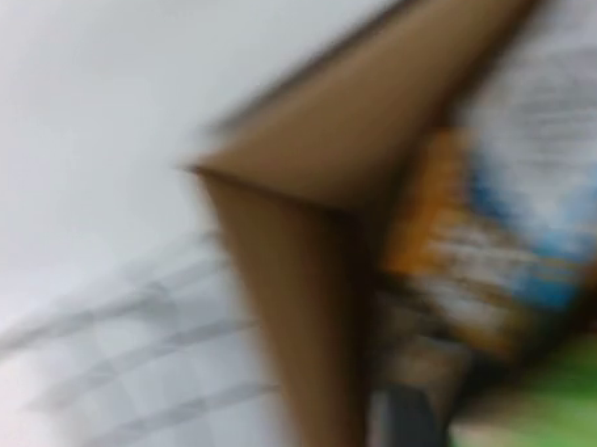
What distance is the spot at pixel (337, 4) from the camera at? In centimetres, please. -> I'd say 31.3 cm.
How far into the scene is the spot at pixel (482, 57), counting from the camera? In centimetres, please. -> Approximately 31.9 cm.
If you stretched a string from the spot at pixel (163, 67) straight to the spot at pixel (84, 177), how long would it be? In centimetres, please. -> About 9.1 cm.
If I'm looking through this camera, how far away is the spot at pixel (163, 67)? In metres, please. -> It's about 0.320 m away.
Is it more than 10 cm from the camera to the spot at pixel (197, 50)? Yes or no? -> yes
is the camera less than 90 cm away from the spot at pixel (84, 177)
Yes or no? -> yes
